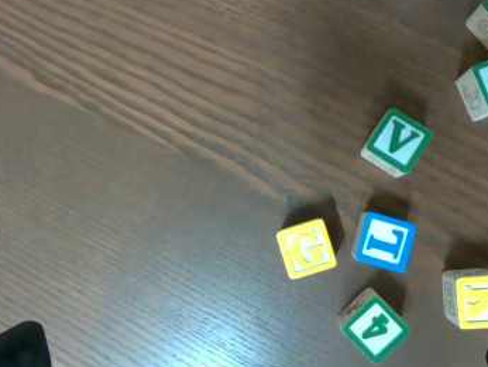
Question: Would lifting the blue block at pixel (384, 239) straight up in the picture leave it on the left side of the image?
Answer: no

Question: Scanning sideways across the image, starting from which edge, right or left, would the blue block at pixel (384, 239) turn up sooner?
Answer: right

